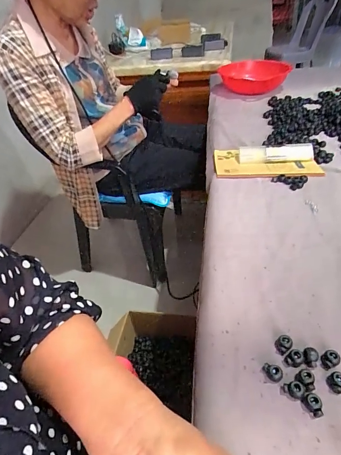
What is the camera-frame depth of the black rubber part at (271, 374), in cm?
31.7
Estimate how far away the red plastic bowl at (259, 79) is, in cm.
112.6
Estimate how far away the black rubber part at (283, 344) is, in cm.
33.6
